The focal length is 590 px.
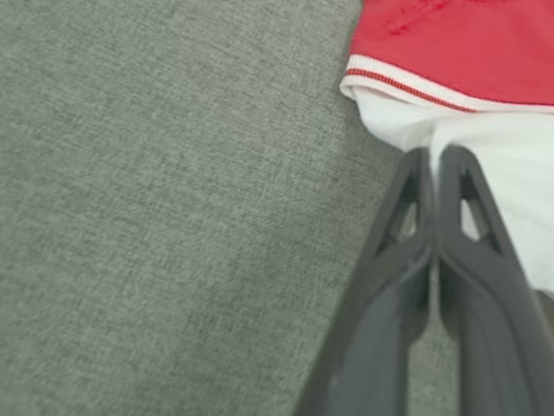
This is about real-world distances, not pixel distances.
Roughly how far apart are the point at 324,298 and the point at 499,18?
142mm

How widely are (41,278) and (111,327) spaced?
0.018 m

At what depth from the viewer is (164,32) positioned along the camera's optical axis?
0.566ft

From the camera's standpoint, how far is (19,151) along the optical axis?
14.8 centimetres

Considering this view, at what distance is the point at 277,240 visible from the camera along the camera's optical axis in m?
0.158

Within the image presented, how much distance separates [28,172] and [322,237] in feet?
0.231

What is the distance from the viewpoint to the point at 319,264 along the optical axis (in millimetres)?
159

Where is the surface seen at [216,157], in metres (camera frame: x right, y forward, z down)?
(-0.015, 0.161, -0.013)

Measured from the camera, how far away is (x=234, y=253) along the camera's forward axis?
153mm

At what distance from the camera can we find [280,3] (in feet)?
0.630

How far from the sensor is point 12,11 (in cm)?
16.1

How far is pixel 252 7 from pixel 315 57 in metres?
0.025

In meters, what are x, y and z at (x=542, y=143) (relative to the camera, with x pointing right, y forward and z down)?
(0.075, 0.156, -0.018)

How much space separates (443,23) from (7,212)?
15.4 cm

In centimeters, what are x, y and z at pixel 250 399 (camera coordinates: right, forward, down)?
(-0.5, 14.2, 4.3)

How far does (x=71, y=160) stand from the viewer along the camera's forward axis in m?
0.151

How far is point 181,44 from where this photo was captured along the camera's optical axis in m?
0.173
